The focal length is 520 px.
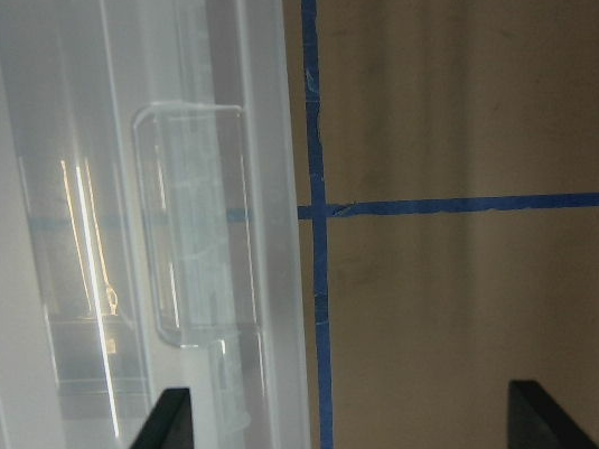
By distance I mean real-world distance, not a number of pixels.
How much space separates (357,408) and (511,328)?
0.423ft

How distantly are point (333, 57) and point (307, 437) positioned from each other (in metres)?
0.23

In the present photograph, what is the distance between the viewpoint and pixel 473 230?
0.36 m

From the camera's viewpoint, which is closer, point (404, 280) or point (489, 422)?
point (404, 280)

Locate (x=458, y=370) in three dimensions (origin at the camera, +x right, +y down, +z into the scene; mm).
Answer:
(119, 109, 391)

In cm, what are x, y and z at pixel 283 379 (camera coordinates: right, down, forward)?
(-0.6, 5.9, 20.0)

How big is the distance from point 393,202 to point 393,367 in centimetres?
12.6

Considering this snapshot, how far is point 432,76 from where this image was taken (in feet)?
1.12

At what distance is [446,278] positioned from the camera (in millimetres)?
374

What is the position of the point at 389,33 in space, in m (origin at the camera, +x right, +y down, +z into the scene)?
(0.058, -0.125, 0.335)

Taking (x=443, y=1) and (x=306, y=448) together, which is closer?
(x=306, y=448)

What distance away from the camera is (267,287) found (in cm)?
19.7

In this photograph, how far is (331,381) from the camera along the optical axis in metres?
0.39

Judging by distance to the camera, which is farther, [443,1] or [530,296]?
[530,296]

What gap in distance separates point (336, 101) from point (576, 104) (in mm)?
161

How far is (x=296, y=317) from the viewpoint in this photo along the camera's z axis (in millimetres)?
198

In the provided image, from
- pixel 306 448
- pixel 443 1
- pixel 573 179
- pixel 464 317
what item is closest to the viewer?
pixel 306 448

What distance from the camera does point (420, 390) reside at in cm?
39.5

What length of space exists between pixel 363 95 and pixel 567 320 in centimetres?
22.2

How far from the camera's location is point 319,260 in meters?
0.37

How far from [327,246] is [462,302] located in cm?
10.7

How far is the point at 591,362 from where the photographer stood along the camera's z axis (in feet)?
1.27

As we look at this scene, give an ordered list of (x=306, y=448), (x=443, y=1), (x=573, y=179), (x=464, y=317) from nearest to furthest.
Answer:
(x=306, y=448), (x=443, y=1), (x=573, y=179), (x=464, y=317)
